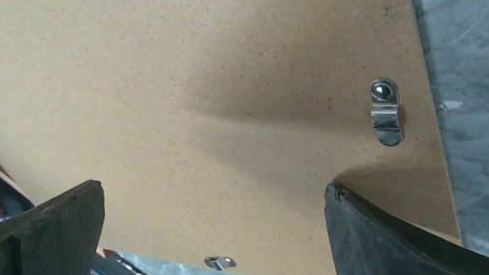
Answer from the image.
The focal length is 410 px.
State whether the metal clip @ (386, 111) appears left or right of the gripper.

right

